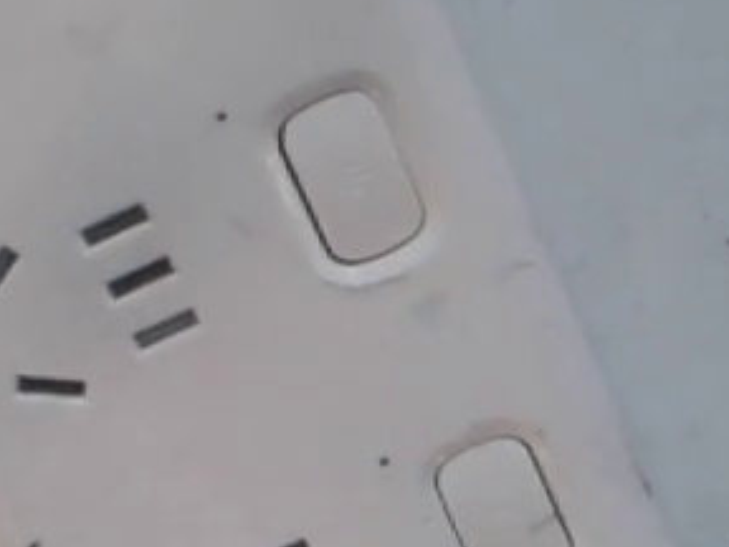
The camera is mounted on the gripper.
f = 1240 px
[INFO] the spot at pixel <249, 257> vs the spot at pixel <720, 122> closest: The spot at pixel <249, 257>.
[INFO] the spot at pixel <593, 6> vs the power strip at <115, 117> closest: The power strip at <115, 117>.
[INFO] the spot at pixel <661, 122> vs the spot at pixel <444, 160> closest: The spot at pixel <444, 160>.
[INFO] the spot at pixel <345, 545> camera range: 14 centimetres.
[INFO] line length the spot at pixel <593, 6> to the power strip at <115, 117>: 6 centimetres.
